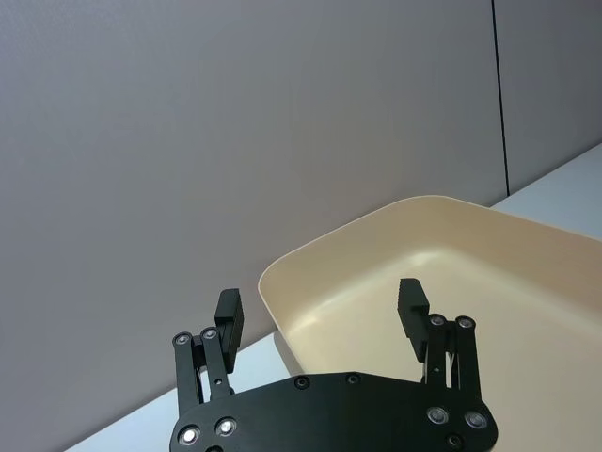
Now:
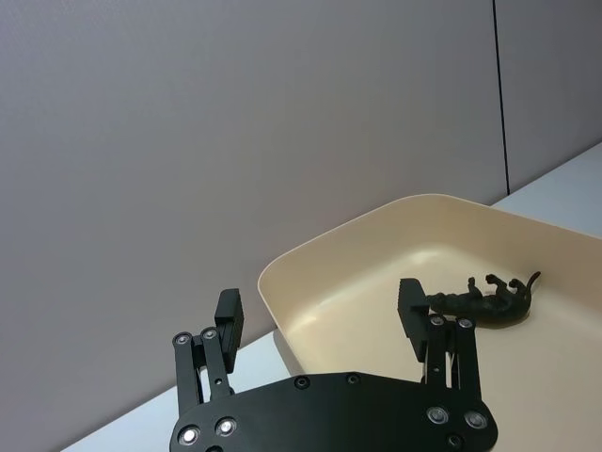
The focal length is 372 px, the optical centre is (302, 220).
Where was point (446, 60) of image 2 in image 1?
[445, 63]
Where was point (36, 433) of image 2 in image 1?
[37, 434]
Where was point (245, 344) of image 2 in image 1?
[246, 345]
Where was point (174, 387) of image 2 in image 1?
[174, 388]
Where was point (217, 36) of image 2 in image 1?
[218, 39]
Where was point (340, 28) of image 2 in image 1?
[340, 31]
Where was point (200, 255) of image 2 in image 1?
[201, 257]
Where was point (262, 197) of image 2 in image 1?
[263, 198]
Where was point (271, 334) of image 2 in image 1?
[271, 336]
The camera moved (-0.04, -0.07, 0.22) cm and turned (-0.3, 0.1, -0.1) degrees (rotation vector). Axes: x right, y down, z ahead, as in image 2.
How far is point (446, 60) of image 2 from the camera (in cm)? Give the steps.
In image 1: (445, 63)
Lens distortion: small
Corrected for the turn = (445, 63) rotated by (0.3, -0.1, 0.1) degrees = (445, 61)
Shift in x = 445 − 446 = -1 px, too small to triangulate
Depth ≈ 43.4 cm
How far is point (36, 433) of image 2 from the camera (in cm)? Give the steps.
In image 1: (37, 434)
Lens distortion: small
Corrected for the turn = (37, 434) rotated by (0.3, -0.1, 0.1) degrees = (36, 431)
Shift in y = 431 − 433 = -2 px, too small to triangulate
Depth ≈ 33.5 cm
